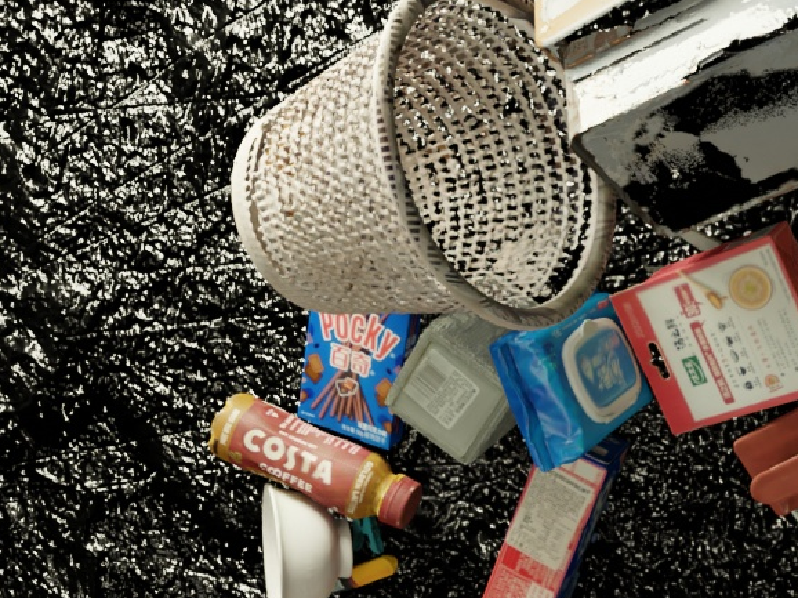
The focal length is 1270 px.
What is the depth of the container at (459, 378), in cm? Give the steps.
Edge pixels: (457, 312), (459, 462)
Real span ≈ 10.9 cm
Span in the image = √((459 − 457)² + (462 − 312)²) = 150 px
Distance from the camera = focal length × real span ÷ span in the image = 1270 × 10.9 ÷ 150 = 92.3 cm
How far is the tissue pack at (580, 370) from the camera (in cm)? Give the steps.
Edge pixels: (516, 332), (573, 461)
Real span ≈ 9.7 cm
Span in the image = √((573 − 516)² + (461 − 332)²) = 141 px
Distance from the camera = focal length × real span ÷ span in the image = 1270 × 9.7 ÷ 141 = 87.4 cm
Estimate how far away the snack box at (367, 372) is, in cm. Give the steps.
Edge pixels: (405, 313), (379, 449)
Real span ≈ 10.9 cm
Span in the image = √((405 − 379)² + (449 − 313)²) = 138 px
Distance from the camera = focal length × real span ÷ span in the image = 1270 × 10.9 ÷ 138 = 100.3 cm
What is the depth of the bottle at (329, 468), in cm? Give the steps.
Edge pixels: (214, 416), (415, 509)
Real span ≈ 18.0 cm
Span in the image = √((415 − 214)² + (509 − 416)²) = 221 px
Distance from the camera = focal length × real span ÷ span in the image = 1270 × 18.0 ÷ 221 = 103.4 cm
